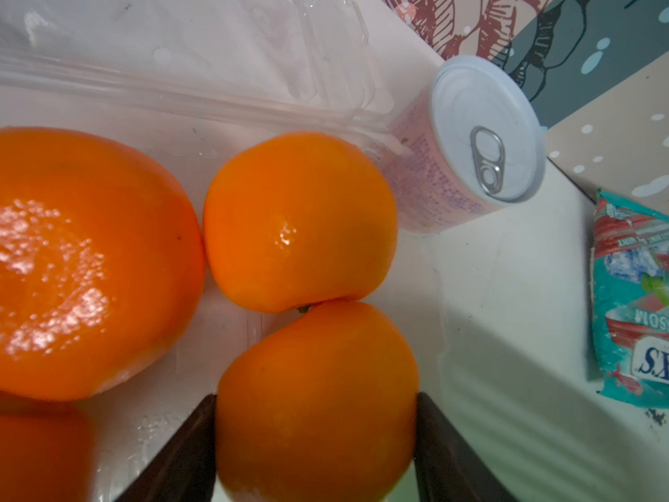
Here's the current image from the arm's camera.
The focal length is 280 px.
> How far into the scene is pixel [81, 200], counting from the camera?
Approximately 6.5 centimeters.
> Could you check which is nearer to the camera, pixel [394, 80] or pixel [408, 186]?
Pixel [408, 186].
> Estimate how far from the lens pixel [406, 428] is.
Approximately 8.4 centimeters.
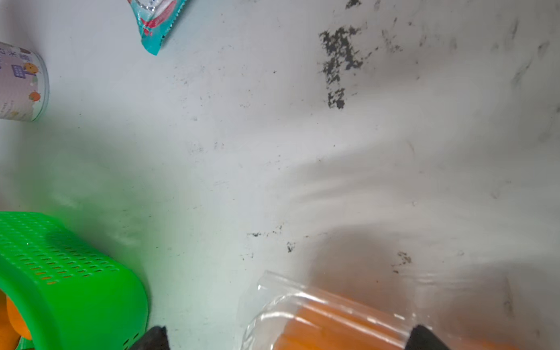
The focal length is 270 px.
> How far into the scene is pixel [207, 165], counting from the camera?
Approximately 22.0 centimeters.
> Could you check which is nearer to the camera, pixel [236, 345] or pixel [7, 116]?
Pixel [236, 345].
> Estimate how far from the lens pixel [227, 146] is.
Approximately 21.2 centimeters.
